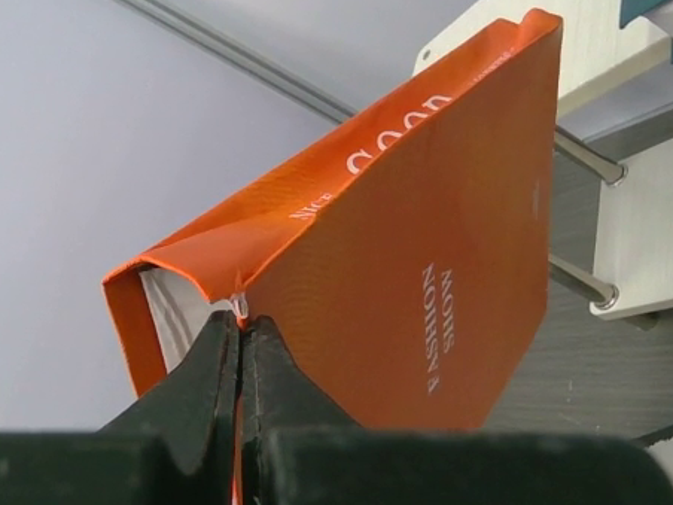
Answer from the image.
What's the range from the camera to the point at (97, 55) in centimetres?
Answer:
93
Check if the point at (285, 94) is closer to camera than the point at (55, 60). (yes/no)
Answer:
No.
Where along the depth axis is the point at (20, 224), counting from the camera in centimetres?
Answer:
83
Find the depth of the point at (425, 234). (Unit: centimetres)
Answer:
19
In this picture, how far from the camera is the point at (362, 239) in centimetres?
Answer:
16
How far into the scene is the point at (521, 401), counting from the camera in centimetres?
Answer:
86
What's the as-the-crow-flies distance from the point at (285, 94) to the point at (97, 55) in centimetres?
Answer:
31
